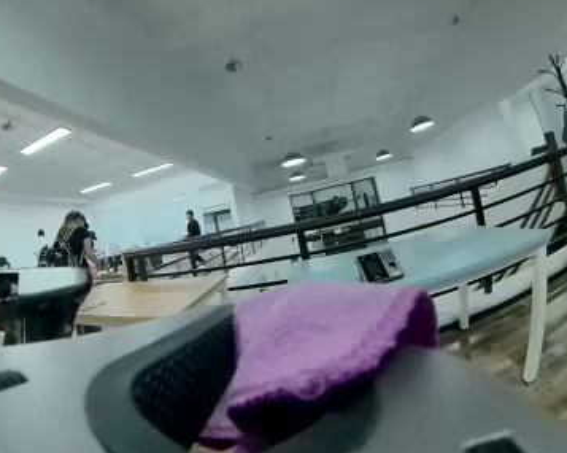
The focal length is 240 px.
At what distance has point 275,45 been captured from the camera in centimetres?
275.5

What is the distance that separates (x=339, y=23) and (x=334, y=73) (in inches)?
43.60

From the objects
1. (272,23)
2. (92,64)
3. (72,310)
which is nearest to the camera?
(72,310)

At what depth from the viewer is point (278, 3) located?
6.849 ft

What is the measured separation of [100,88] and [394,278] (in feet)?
8.330

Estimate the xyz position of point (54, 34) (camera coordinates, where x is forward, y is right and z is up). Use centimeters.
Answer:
(94.9, -173.1, 143.9)

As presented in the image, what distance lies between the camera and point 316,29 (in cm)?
262.0

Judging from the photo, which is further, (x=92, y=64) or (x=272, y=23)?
(x=272, y=23)

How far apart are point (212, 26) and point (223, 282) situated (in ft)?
9.276

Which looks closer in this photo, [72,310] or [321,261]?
[72,310]

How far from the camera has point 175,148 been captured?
2.775 metres

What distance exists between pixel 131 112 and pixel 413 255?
8.716 feet

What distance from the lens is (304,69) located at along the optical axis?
133.43 inches

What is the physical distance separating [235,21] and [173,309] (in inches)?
120.47

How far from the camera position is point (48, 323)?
17.6 cm

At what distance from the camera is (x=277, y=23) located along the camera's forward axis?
237.7 cm

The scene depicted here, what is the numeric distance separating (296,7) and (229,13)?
829mm

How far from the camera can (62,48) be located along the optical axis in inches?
41.46

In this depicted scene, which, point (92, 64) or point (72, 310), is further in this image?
point (92, 64)

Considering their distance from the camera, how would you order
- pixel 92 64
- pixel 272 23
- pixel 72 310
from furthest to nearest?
1. pixel 272 23
2. pixel 92 64
3. pixel 72 310

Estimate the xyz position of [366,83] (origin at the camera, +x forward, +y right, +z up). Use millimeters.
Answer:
(4097, 1691, 2670)

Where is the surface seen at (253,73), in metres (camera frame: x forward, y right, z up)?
(3.241, -0.408, 2.362)

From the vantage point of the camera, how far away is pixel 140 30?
6.109 feet
